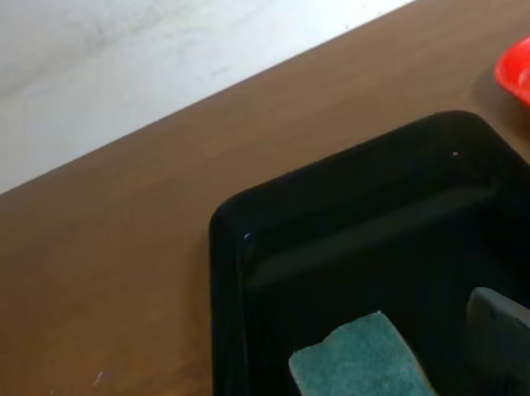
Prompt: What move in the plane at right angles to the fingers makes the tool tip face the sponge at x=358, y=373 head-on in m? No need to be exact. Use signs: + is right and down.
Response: (0.06, 0.12)

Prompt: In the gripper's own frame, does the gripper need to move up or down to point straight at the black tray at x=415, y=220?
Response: down

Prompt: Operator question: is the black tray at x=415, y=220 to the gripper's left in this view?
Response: no

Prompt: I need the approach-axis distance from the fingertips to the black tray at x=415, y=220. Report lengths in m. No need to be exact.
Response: 0.19

